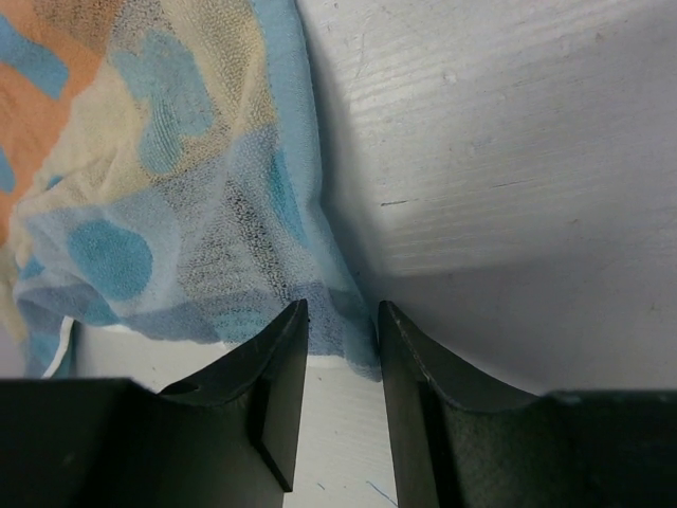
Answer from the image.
### Estimate the distance between the camera and pixel (512, 73).
10.1cm

### Say which is nearer to the lens: pixel (160, 283) or pixel (564, 283).
pixel (564, 283)

### what is distance of pixel (318, 438) to the camera
20.6cm

### Quick one: depth of pixel (160, 344)?
26.3cm

### What is the depth value of pixel (402, 83)?
11.7cm

